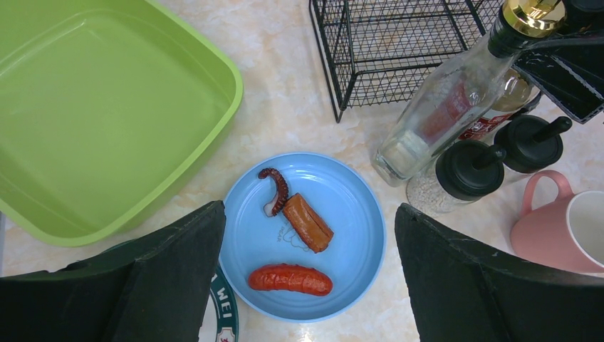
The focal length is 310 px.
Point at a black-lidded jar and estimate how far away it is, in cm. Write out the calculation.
Location: (460, 177)
Edges: (444, 152), (471, 202)
Apparent size = √((471 − 444)² + (202 − 152)²) = 57 px
True size ≈ 5.8 cm
Depth = focal length × true size / apparent size = 310 × 5.8 / 57 = 31.5 cm
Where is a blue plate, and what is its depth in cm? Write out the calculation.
Location: (263, 242)
Edges: (296, 322), (311, 153)
Apparent size = √((311 − 296)² + (322 − 153)²) = 170 px
True size ≈ 19.8 cm
Depth = focal length × true size / apparent size = 310 × 19.8 / 170 = 36.1 cm
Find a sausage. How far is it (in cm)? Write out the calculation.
Location: (296, 278)
Edges: (250, 275), (332, 282)
Apparent size = √((332 − 250)² + (282 − 275)²) = 82 px
True size ≈ 9.3 cm
Depth = focal length × true size / apparent size = 310 × 9.3 / 82 = 35.2 cm
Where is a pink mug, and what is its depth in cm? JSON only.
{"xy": [556, 235], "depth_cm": 31.7}
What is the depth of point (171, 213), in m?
0.39
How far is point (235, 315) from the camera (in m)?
0.33
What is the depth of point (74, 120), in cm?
41.7
